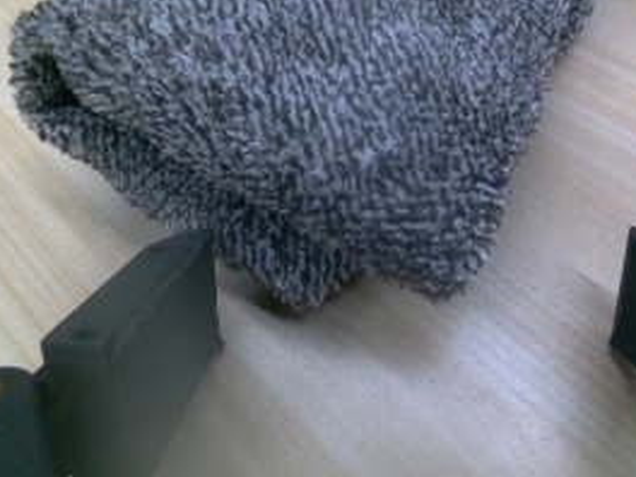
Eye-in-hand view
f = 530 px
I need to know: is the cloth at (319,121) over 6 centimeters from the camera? yes
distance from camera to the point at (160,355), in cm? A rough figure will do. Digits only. 7
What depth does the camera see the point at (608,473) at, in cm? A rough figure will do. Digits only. 9
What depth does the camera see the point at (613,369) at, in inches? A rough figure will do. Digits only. 4
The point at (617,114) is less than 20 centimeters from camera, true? yes
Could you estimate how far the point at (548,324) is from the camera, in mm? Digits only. 100
